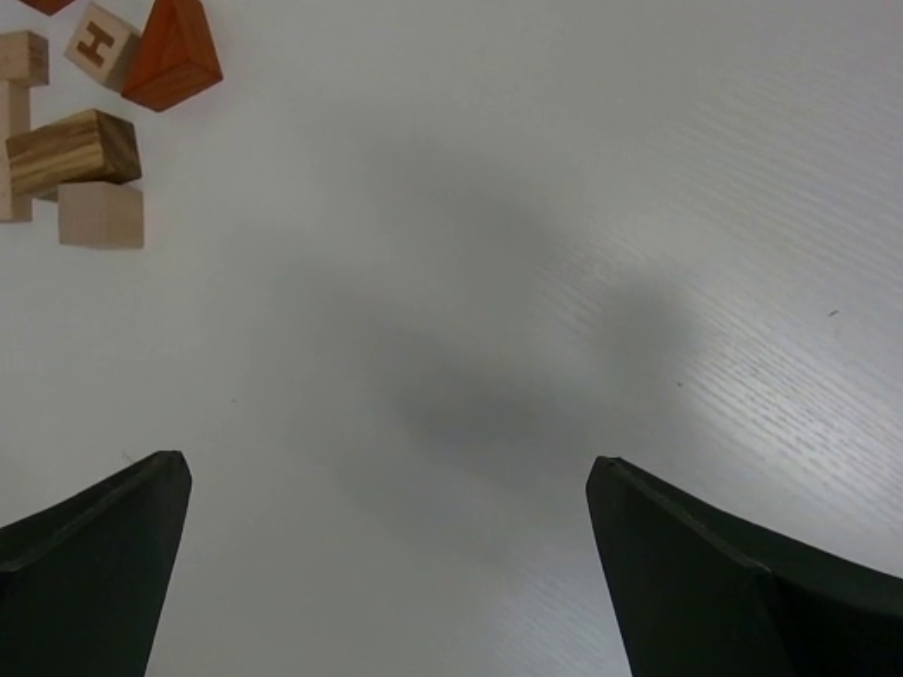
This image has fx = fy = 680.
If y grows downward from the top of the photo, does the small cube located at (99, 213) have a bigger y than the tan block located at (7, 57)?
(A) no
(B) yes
(B)
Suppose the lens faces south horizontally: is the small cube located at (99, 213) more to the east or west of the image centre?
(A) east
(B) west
(A)
